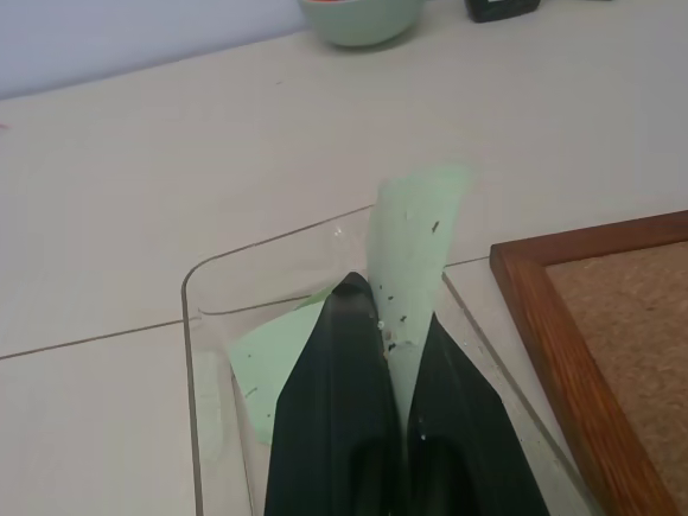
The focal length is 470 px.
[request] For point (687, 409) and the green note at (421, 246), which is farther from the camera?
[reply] Point (687, 409).
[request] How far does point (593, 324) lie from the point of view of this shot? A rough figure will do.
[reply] 20 cm.
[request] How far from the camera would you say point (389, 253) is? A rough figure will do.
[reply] 8 cm.
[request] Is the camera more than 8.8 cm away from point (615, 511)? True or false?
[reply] True.
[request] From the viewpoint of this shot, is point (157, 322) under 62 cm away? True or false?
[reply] True.
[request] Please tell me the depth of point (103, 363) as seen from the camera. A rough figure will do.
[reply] 25 cm.
